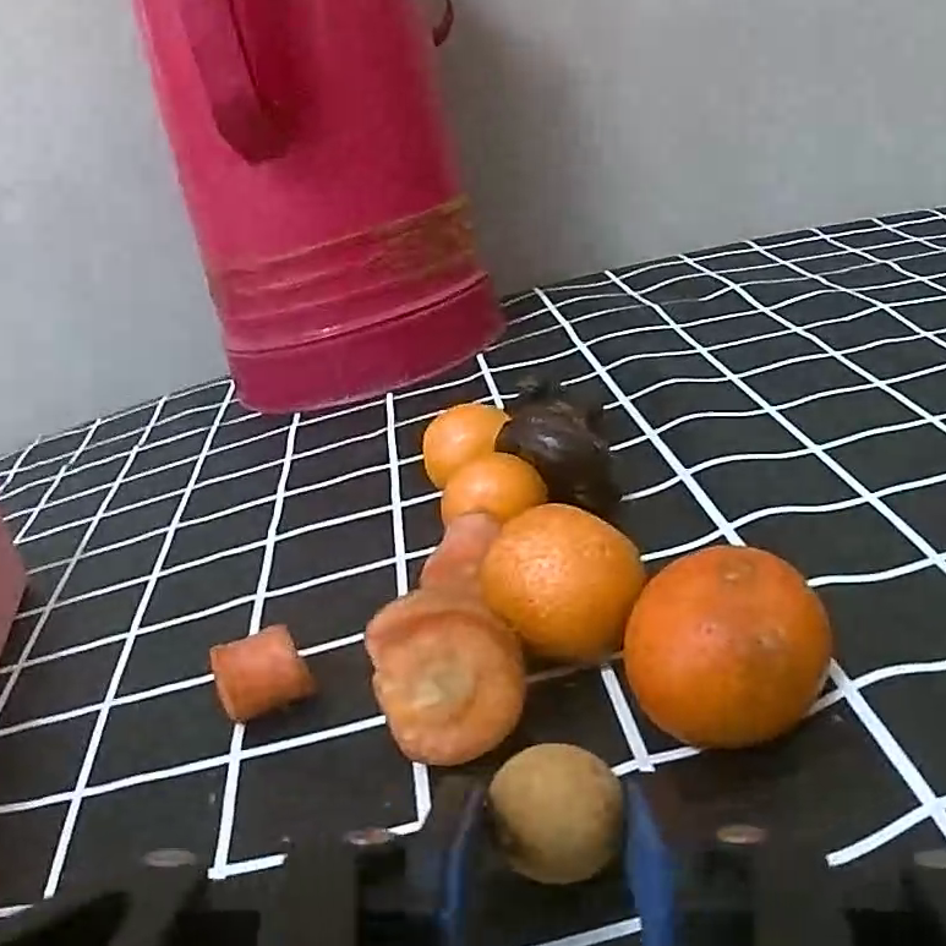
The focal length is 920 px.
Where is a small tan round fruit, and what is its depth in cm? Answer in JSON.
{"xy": [553, 810], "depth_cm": 14.3}
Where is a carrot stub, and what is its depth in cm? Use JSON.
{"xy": [262, 671], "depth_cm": 21.4}
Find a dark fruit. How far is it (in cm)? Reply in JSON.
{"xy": [558, 452], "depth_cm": 26.1}
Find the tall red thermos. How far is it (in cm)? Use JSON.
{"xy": [305, 85], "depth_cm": 34.4}
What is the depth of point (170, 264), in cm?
49.5
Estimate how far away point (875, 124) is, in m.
0.537
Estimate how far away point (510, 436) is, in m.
0.267
